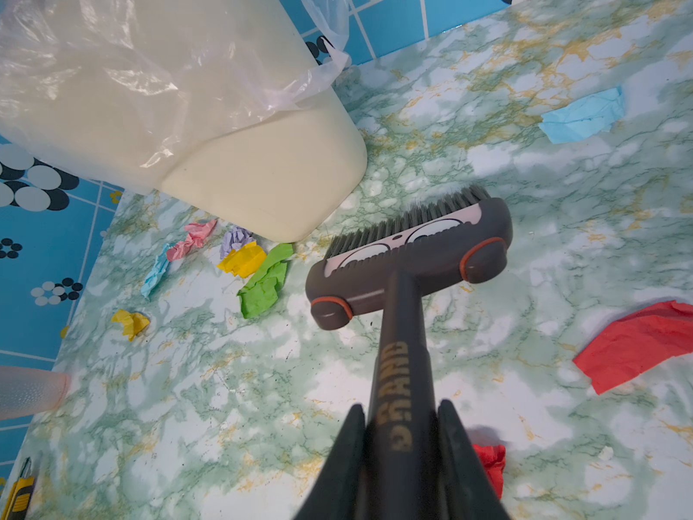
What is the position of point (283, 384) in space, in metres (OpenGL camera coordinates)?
(-0.067, -0.133, -0.355)

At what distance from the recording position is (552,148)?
0.27 meters

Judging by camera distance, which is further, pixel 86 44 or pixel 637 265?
pixel 637 265

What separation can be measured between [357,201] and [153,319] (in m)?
0.39

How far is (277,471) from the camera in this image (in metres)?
0.33

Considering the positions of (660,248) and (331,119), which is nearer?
(660,248)

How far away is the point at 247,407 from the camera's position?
0.37 metres

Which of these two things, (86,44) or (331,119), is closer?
(86,44)

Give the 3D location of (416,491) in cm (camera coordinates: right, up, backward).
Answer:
(1.6, -4.7, -6.3)

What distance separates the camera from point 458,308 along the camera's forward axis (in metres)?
0.27

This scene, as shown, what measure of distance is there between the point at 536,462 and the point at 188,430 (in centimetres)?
40.1

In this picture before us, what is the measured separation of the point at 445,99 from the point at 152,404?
56.1 cm

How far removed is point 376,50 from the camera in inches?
17.34

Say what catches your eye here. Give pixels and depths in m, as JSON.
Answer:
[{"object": "grey brush", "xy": [411, 266], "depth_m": 0.160}]

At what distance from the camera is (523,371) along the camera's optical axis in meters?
0.23

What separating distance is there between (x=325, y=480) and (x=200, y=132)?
0.24 m

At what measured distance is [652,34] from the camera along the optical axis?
0.24 m

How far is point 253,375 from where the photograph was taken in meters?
0.38
